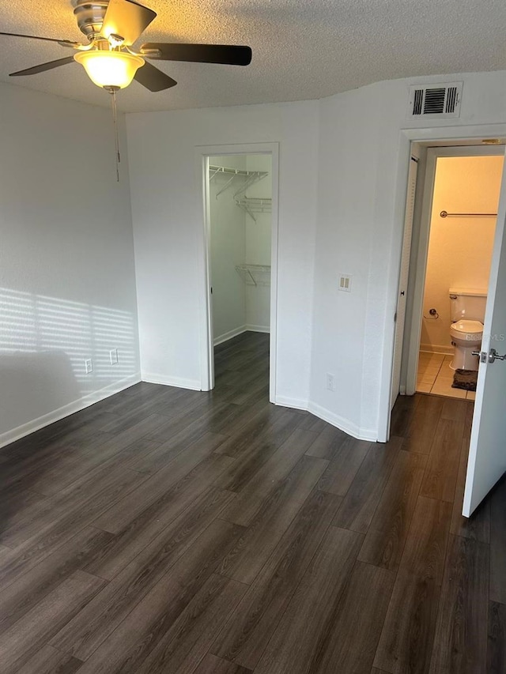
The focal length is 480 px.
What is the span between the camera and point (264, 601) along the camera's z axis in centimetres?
209

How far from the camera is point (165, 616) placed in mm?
2018

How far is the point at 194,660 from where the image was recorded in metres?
1.82

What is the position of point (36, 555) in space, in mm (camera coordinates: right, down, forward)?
(-1076, 1090, 2369)

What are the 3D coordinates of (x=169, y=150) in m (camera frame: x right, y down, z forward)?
(-0.72, -1.62, 4.12)

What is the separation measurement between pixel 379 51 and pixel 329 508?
248 cm

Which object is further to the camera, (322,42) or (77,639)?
(322,42)

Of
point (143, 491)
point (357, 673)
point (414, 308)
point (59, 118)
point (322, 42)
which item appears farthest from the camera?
point (414, 308)

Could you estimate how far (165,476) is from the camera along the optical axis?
3.08 metres

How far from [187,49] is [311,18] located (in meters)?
0.59

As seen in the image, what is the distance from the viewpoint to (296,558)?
2.36 metres

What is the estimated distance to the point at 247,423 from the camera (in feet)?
12.6

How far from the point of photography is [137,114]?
417 centimetres

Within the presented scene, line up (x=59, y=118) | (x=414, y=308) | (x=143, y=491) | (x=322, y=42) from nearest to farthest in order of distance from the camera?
(x=322, y=42) → (x=143, y=491) → (x=59, y=118) → (x=414, y=308)

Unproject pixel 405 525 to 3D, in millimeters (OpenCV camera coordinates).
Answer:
(831, 1027, 2598)

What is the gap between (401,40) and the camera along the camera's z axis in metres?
2.28

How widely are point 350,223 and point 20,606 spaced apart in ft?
9.58

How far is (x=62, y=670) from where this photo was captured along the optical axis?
5.82ft

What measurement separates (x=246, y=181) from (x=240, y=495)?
4.50 metres

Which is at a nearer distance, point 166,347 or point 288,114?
point 288,114

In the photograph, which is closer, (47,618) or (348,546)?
(47,618)

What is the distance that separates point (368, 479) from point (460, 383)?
2182 mm

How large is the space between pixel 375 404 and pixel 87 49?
277 centimetres
